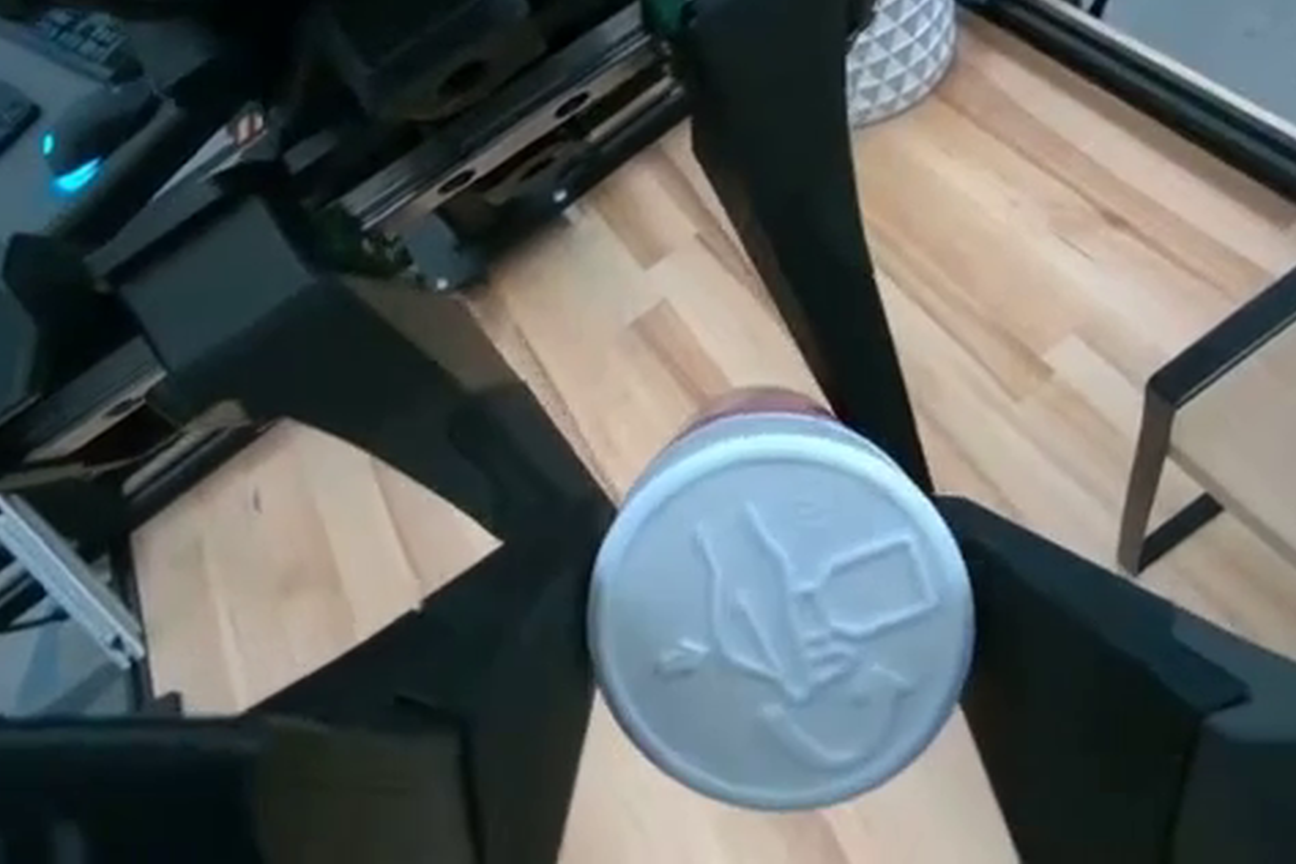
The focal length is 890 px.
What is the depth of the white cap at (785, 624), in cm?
8.9
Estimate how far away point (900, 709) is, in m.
0.088
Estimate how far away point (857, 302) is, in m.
0.123
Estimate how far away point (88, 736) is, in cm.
3.4
